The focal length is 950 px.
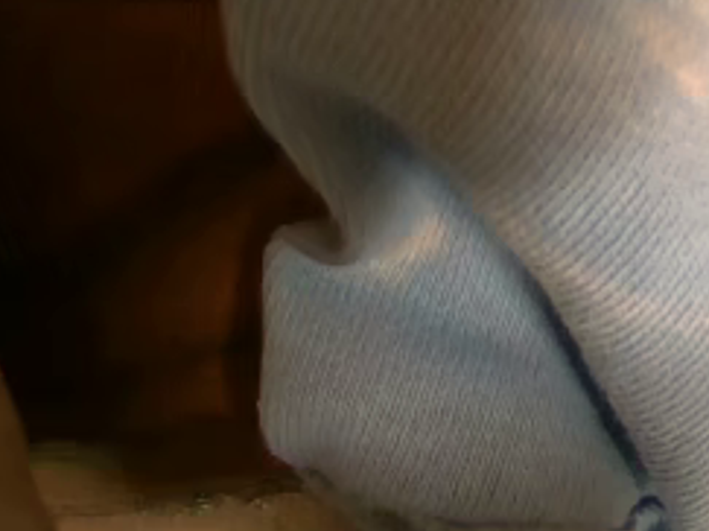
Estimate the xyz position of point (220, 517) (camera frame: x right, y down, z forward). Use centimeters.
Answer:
(-1.2, 2.4, 9.6)

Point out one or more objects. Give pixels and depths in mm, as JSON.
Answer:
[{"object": "blue cloth", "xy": [488, 512], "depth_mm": 89}]

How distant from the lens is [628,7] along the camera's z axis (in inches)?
2.80

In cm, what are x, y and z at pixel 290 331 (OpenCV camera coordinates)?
(-0.5, 0.6, 8.5)

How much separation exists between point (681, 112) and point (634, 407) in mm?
28

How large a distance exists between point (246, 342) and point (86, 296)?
0.54 inches

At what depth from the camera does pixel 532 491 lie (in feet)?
0.292

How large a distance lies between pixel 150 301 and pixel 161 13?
0.025 m

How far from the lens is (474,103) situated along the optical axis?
0.074 m

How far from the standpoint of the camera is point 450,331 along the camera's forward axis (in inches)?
3.30

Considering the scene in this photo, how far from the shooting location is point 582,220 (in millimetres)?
76

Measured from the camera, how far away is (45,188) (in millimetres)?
83

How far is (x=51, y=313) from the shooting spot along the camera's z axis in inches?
3.44

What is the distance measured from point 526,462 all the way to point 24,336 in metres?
0.045

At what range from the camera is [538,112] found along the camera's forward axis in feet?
0.242
